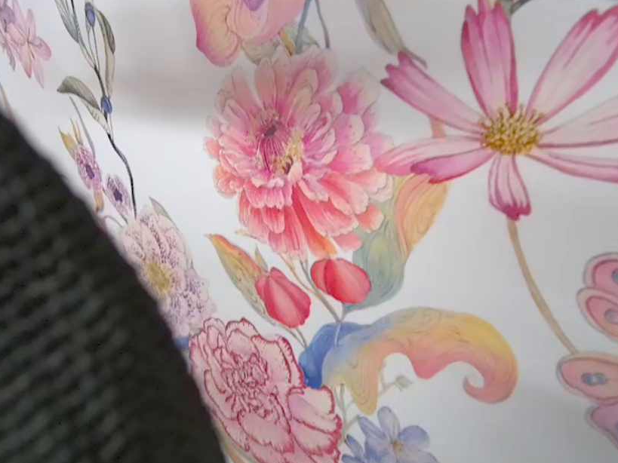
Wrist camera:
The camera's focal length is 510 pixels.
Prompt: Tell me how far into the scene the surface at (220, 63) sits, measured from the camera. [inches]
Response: 10.6 in or so.

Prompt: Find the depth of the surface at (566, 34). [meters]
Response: Its depth is about 0.169 m.

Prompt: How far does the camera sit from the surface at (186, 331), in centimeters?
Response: Estimated at 40.1 cm.

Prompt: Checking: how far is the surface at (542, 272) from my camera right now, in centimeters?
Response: Around 20.3 cm.

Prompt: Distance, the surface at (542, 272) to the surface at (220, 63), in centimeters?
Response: Roughly 18.1 cm in a straight line.

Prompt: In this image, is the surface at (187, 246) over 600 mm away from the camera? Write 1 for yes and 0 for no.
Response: 0

